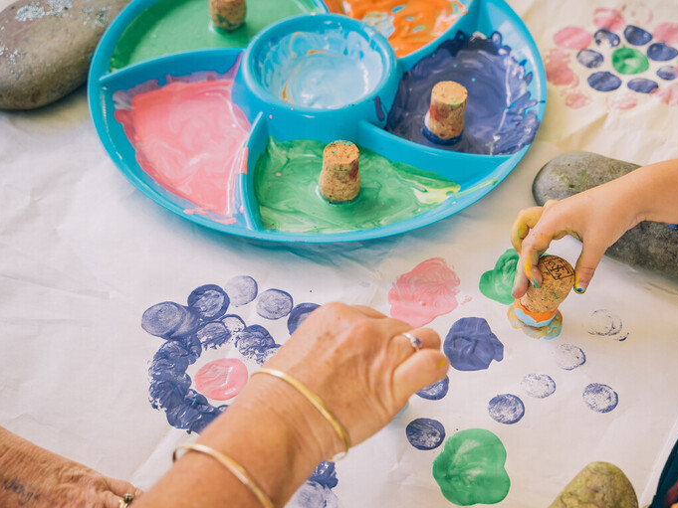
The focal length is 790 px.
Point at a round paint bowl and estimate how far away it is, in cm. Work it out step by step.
Position in the image: (317, 77)
Endpoints: (237, 79), (396, 75)
Apparent span = sqrt((396 - 237)**2 + (79 - 75)**2) = 159 px
Actual span ~ 11.7 cm
Depth = focal length * actual span / apparent span = 790 * 11.7 / 159 = 58.1 cm
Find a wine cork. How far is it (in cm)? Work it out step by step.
Position in the image: (339, 172)
Endpoints: (338, 202), (342, 140)
Apparent span = sqrt((342 - 338)**2 + (202 - 140)**2) = 62 px
Actual span ~ 4.0 cm
Depth = focal length * actual span / apparent span = 790 * 4.0 / 62 = 51.0 cm
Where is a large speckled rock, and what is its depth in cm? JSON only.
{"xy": [645, 237], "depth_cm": 52.2}
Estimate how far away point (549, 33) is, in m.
0.660
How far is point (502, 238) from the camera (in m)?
0.549
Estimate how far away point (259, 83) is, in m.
0.560
